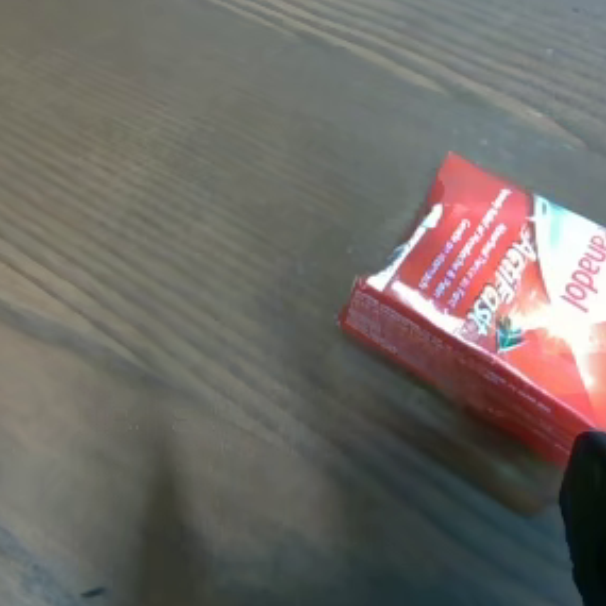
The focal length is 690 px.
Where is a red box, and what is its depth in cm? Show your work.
Position in the image: (519, 300)
Opposite edges: (465, 404), (563, 208)
Span in the image = √((563 - 465)² + (404 - 208)²) = 219 px
Real span ≈ 6.9 cm
Distance = focal length × real span / span in the image = 690 × 6.9 / 219 = 21.7 cm
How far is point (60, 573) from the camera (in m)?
0.190
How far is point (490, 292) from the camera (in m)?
0.205
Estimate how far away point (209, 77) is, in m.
0.314
